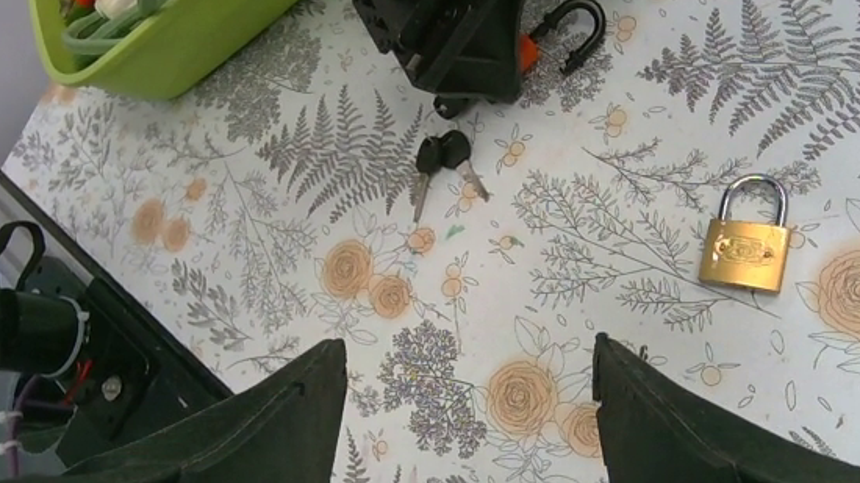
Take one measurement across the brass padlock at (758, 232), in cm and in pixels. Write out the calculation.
Actual size ≈ 3.5 cm
Endpoints: (710, 223), (788, 238)
Size in the image = √((788 - 710)² + (238 - 223)²) = 79 px
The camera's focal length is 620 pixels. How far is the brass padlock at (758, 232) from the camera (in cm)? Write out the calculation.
Depth = focal length × actual size / size in the image = 620 × 3.5 / 79 = 27.5 cm
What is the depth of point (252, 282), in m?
0.436
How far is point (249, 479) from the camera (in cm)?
8.7
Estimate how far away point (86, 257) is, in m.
0.533
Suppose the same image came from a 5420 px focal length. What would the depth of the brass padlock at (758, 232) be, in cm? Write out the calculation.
Depth = focal length × actual size / size in the image = 5420 × 3.5 / 79 = 240.1 cm
